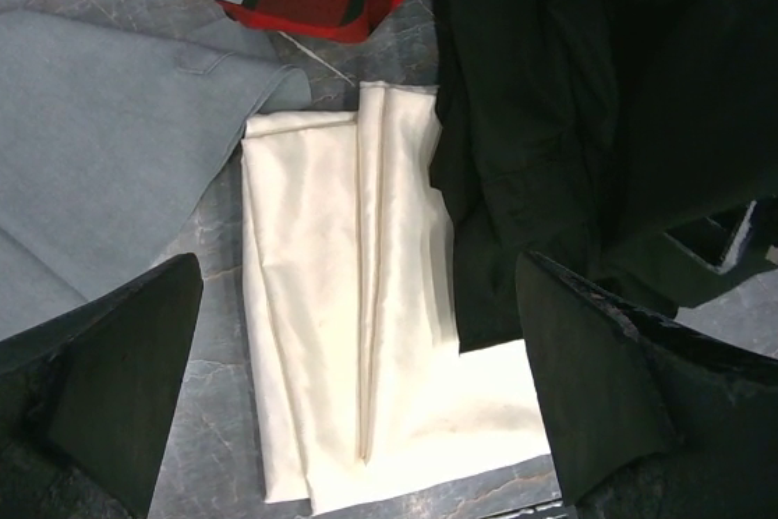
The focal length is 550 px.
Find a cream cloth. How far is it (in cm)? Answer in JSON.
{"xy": [372, 409], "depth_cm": 32.2}
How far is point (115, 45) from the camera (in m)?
0.310
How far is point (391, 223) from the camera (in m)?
0.331
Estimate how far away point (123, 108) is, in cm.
31.0
